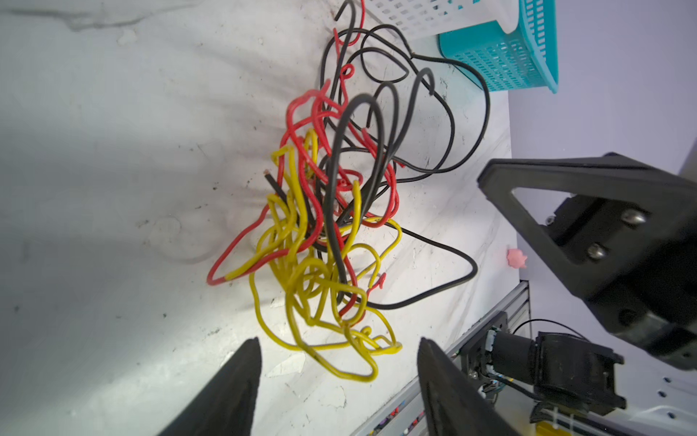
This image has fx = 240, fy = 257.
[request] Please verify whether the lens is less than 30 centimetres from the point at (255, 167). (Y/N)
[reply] Y.
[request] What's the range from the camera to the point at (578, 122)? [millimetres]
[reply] 555 millimetres.
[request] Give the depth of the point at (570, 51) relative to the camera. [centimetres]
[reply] 56.1 centimetres.
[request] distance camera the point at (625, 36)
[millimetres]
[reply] 500 millimetres.
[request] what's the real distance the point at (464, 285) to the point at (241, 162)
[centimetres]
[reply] 36.2 centimetres.
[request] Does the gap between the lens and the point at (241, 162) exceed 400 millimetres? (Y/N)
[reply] N.
